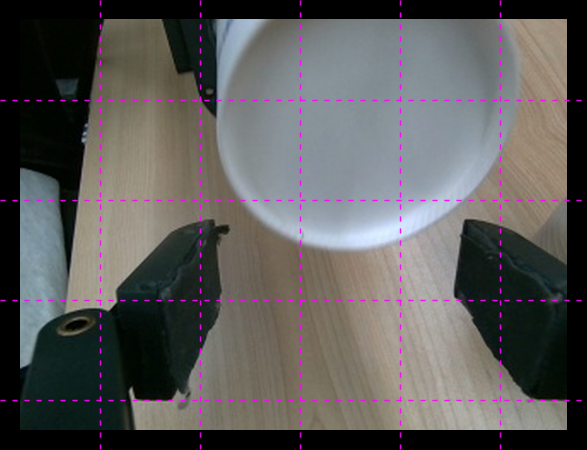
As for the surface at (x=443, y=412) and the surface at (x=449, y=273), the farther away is the surface at (x=449, y=273).
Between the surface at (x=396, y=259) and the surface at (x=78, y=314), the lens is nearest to the surface at (x=78, y=314).
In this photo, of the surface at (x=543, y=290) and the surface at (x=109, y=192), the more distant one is the surface at (x=109, y=192).
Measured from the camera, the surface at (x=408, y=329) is 18 centimetres away.
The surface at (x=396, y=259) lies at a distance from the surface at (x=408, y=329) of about 4 centimetres.
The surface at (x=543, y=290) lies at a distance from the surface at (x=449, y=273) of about 13 centimetres.
